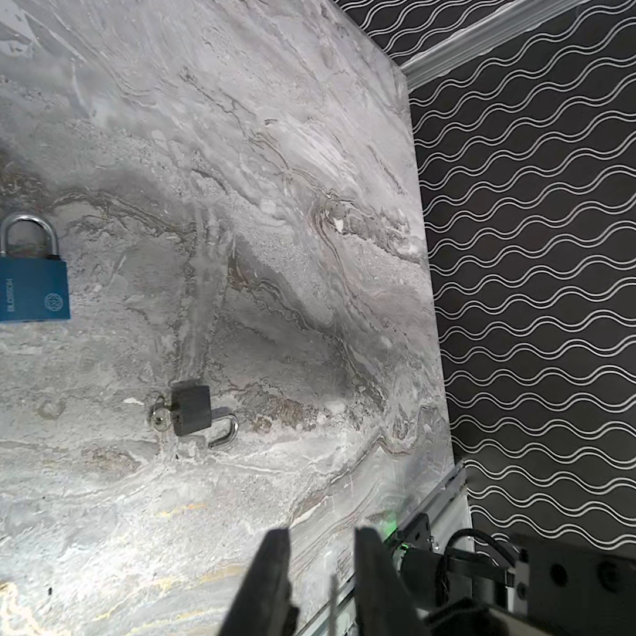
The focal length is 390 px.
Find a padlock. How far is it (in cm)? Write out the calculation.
Location: (27, 281)
Edge pixels: (25, 212), (32, 321)
Apparent size = sqrt((32 - 25)**2 + (321 - 212)**2) = 109 px
True size ~ 6.2 cm
Depth = focal length * true size / apparent size = 390 * 6.2 / 109 = 22.2 cm
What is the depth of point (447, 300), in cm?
78.6
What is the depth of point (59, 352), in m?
0.25
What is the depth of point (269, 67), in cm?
44.2
